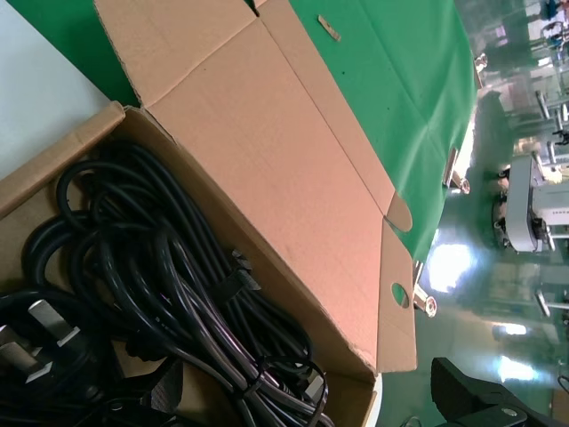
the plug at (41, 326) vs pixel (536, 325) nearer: plug at (41, 326)
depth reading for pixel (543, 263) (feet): 13.2
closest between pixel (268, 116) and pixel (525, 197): pixel (268, 116)
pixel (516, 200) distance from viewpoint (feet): 10.0
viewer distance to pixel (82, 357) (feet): 0.5
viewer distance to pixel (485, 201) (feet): 10.2
